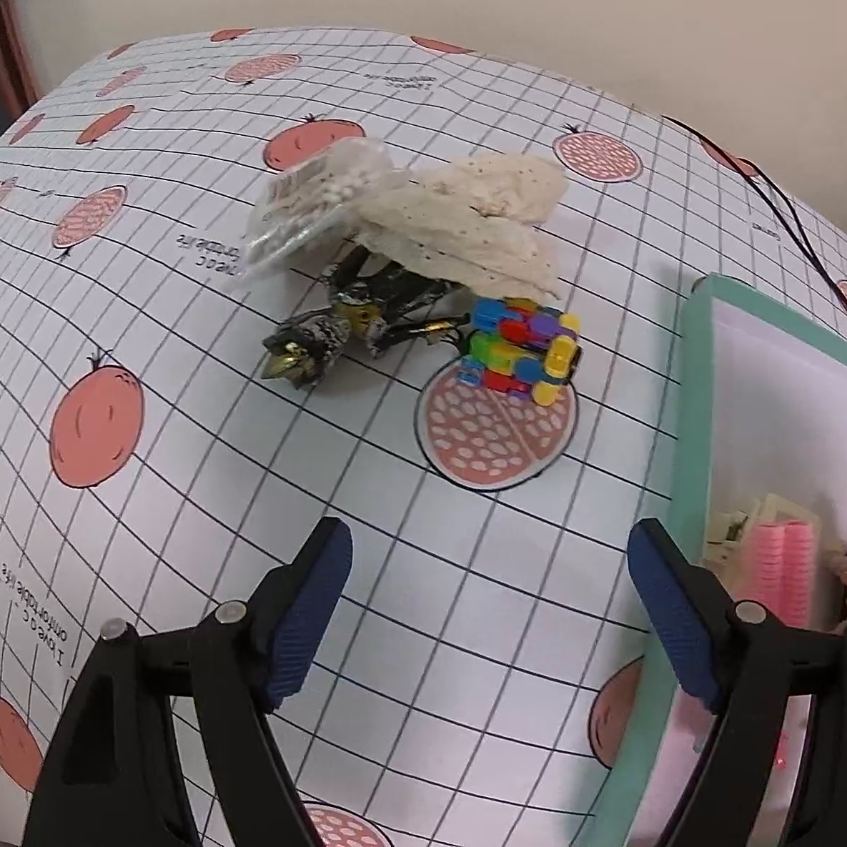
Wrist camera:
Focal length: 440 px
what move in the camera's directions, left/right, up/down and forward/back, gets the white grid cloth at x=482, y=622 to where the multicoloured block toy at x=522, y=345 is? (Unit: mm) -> 16 millimeters to the right, 112 millimeters up, 8 millimeters forward
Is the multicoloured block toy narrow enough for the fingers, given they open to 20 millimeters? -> No
